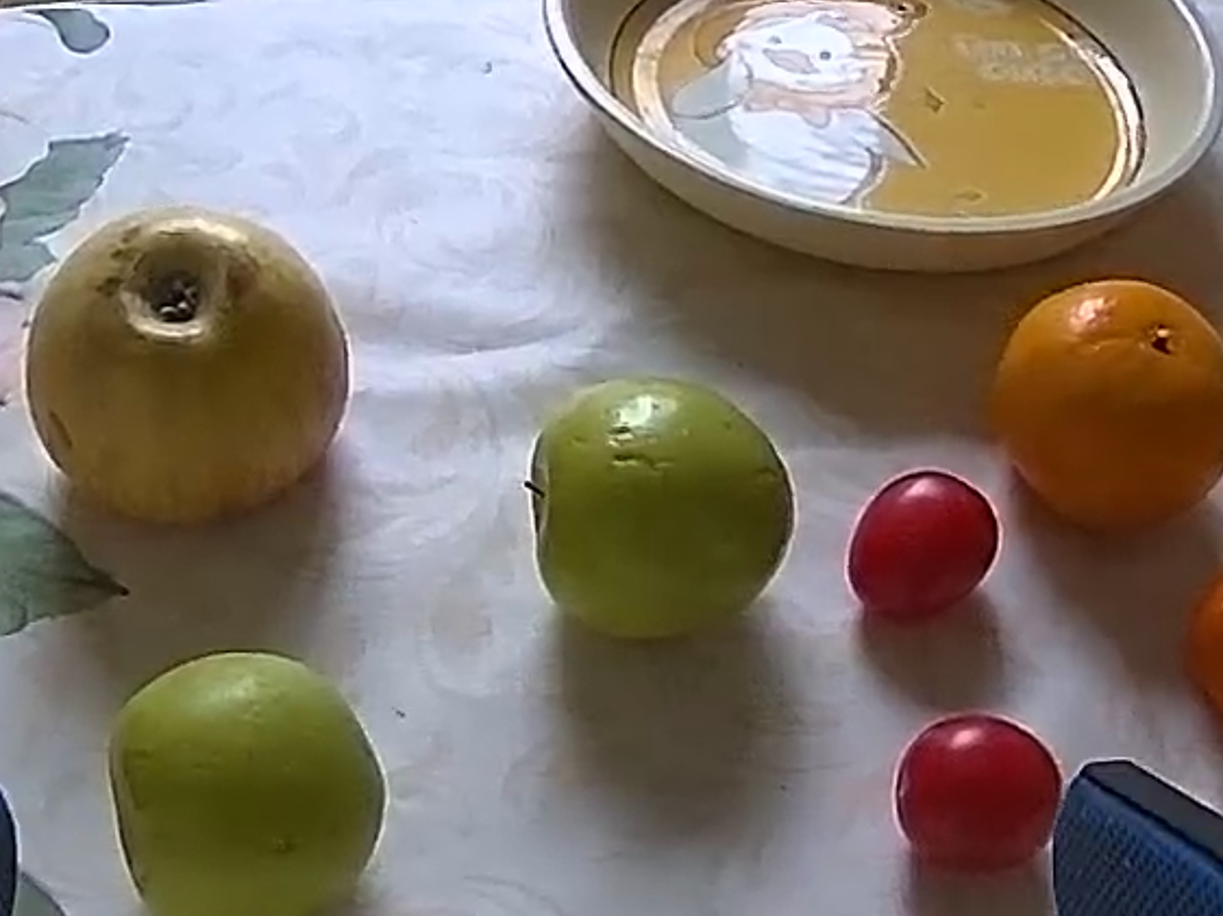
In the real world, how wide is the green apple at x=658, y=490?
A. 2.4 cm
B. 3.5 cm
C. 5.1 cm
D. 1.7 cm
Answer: C. 5.1 cm
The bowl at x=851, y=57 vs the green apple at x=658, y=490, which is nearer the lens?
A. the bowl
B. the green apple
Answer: B. the green apple
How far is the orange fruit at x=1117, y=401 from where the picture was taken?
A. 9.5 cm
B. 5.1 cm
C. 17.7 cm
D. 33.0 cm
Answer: D. 33.0 cm
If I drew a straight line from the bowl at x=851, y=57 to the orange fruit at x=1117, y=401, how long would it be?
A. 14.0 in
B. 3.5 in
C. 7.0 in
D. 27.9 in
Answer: C. 7.0 in
